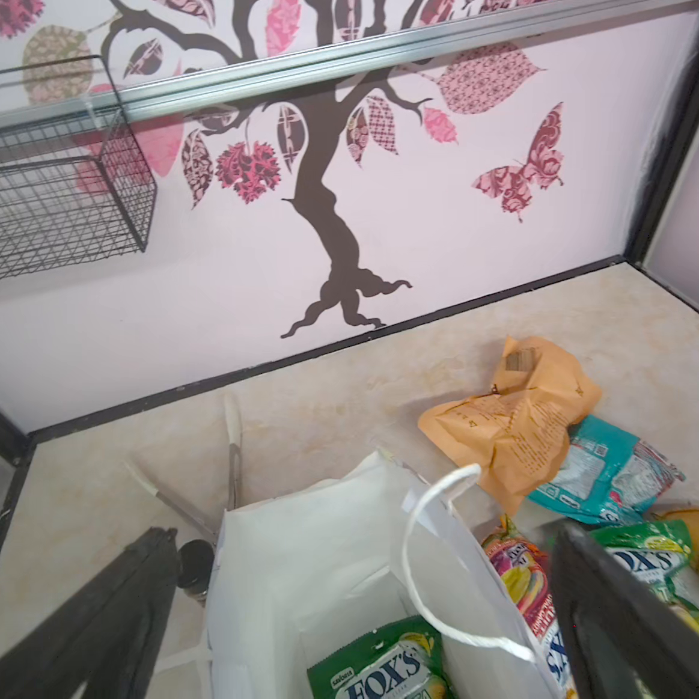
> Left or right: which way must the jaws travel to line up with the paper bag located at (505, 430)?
Going by the photo, right.
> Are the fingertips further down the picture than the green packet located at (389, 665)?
Nope.
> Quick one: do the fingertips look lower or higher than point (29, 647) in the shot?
In the shot, the fingertips appear higher than point (29, 647).
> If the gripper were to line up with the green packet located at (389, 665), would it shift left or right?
My answer: right.
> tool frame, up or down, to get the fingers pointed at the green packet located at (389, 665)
The gripper should go down.
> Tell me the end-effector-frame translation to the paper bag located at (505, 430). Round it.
You'd move 19 cm right, 25 cm down and 32 cm forward.
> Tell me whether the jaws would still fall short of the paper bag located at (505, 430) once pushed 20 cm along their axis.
yep
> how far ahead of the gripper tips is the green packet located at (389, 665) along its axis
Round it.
Roughly 14 cm ahead of the tips.
